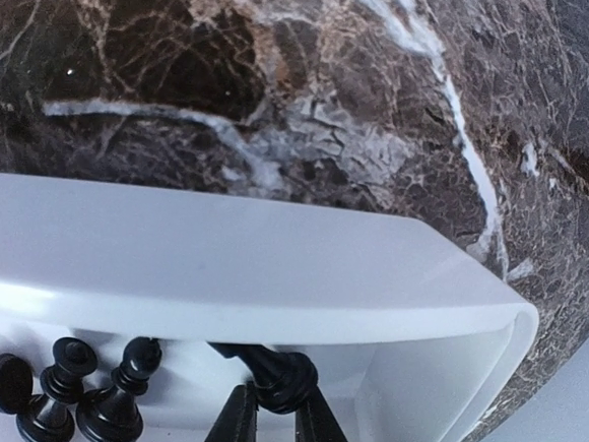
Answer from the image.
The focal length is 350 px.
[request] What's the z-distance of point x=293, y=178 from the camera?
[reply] 3.0in
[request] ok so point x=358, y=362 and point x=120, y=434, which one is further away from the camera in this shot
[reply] Point x=358, y=362
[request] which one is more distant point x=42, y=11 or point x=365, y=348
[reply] Point x=365, y=348
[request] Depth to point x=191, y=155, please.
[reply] 2.7in
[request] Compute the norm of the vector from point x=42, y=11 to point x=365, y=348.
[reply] 4.7in
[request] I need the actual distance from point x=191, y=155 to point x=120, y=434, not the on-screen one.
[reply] 2.9in
